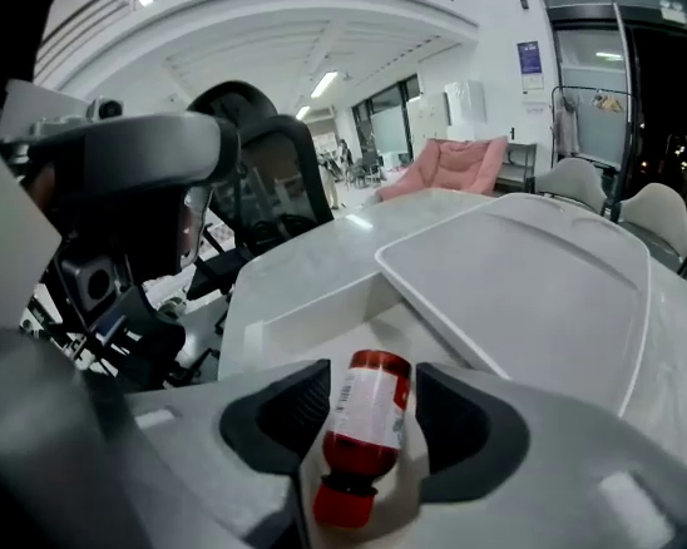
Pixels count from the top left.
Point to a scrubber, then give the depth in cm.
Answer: No scrubber in view, so I can't say.
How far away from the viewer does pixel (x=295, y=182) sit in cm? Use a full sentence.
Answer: Seen from the camera, pixel (x=295, y=182) lies at a depth of 49.4 cm.
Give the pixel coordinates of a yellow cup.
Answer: No yellow cup in view, so I can't say.
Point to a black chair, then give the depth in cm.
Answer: (x=277, y=167), 45.9 cm
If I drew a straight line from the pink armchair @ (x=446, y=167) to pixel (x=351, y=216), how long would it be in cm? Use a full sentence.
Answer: The vector from the pink armchair @ (x=446, y=167) to pixel (x=351, y=216) has a length of 108.8 cm.
